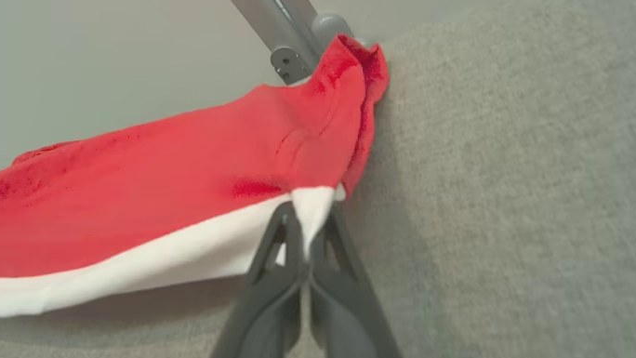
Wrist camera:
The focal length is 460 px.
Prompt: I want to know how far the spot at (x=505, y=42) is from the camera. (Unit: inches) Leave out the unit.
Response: 7.8

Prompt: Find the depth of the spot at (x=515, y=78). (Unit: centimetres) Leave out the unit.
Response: 18.3

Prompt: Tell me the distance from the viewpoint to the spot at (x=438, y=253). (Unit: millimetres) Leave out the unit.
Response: 147

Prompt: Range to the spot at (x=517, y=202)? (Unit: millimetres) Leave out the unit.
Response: 146

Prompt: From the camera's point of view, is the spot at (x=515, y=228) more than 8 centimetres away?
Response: Yes

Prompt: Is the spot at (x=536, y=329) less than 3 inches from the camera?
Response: No

